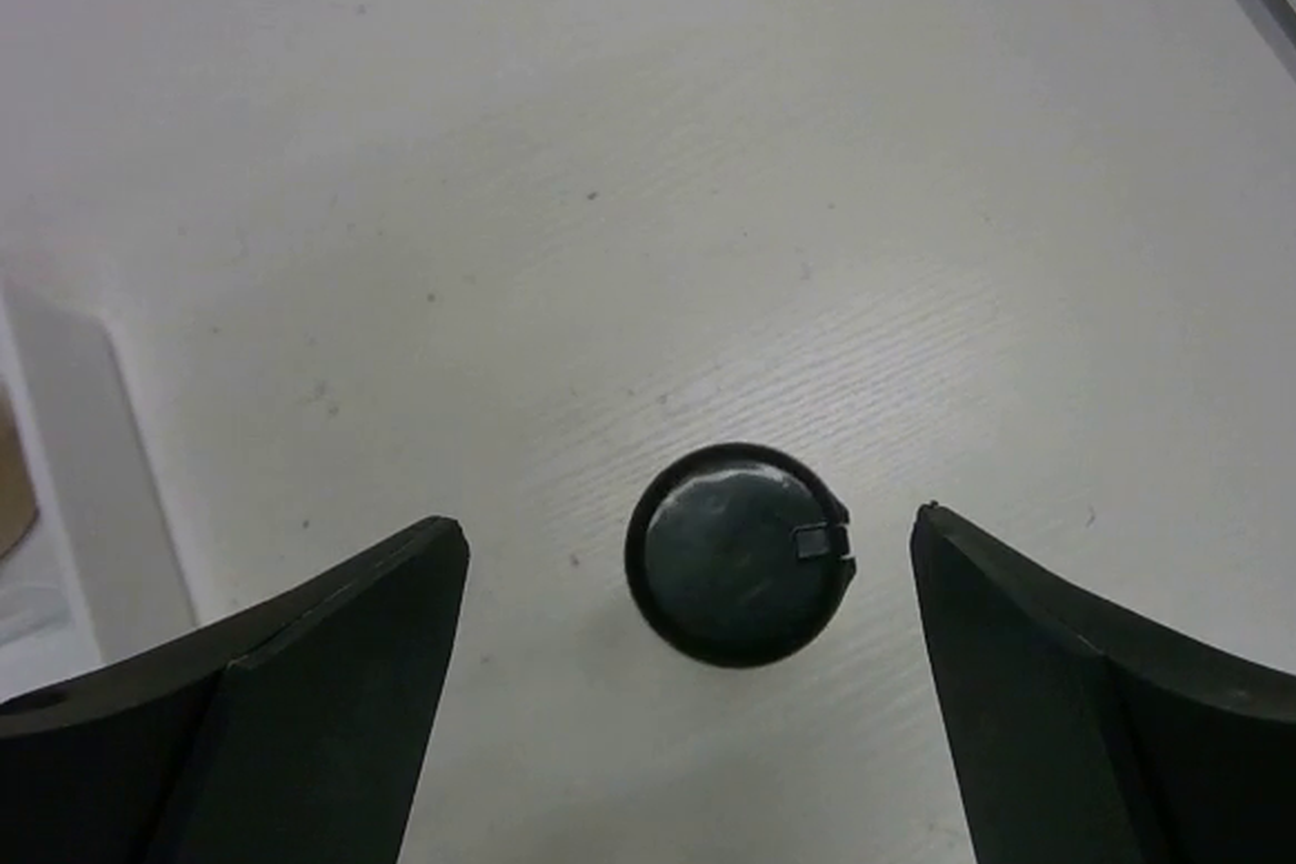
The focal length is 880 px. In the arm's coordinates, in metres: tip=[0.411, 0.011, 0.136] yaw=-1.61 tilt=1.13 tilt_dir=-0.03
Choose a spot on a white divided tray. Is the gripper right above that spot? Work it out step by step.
White divided tray: at (92, 585)
Going straight down, the gripper lands at: (689, 540)
Error right in the picture ≈ -0.157 m
Error up in the picture ≈ -0.002 m
Picture right, in the arm's axes = (cos(yaw), sin(yaw)) = (cos(-1.61), sin(-1.61)) = (-0.039, -0.999)
Picture up, in the arm's axes = (-sin(yaw), cos(yaw)) = (0.999, -0.039)
Move = error right × picture right + error up × picture up = -0.157 × (-0.039, -0.999) + (-0.002) × (0.999, -0.039) = (0.004, 0.157) m
Goal = tip + move = (0.411, 0.011) + (0.004, 0.157) = (0.415, 0.168) m
Distance to move = √(0.004² + 0.157²) = 0.157 m
Lined up (within 0.02 m)? 0.157 ≥ 0.02, so no
